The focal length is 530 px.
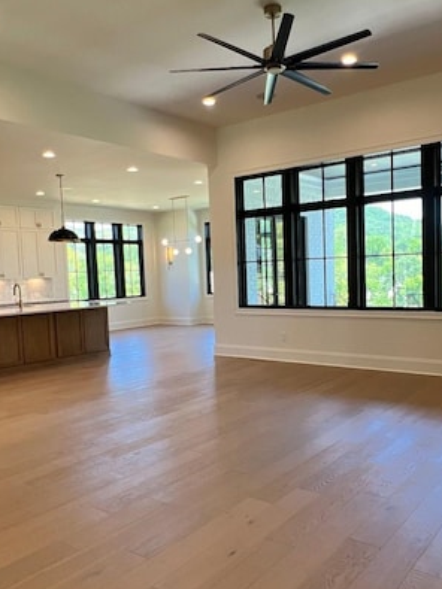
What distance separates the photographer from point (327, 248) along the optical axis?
6.88 metres

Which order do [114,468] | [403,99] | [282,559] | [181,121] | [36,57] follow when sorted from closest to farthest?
[282,559] → [114,468] → [36,57] → [403,99] → [181,121]

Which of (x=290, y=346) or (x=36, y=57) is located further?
(x=290, y=346)

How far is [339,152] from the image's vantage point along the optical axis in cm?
650

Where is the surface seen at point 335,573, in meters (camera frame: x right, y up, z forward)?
(0.49, -1.18, 2.17)

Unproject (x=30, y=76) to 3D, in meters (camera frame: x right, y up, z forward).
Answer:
(-1.86, 2.14, 5.41)

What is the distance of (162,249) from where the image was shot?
43.1ft

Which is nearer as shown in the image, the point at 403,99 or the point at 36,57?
the point at 36,57

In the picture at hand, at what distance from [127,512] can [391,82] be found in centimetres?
535

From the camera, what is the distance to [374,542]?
2.39m

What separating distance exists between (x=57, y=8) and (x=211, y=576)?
407 cm

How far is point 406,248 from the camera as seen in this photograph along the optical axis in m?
6.16

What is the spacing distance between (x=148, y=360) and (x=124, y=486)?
15.5 feet

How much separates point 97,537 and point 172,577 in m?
0.55

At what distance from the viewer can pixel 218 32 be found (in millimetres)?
4612

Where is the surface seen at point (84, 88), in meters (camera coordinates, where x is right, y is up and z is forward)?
(-1.46, 2.21, 5.89)

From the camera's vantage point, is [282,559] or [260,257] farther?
[260,257]

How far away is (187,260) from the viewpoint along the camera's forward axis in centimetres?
1254

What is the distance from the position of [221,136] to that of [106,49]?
2916mm

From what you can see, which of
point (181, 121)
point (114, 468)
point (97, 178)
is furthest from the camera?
point (97, 178)

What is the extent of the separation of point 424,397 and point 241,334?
3.22m

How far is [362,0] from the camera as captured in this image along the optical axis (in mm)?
4131

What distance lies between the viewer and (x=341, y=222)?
672 centimetres
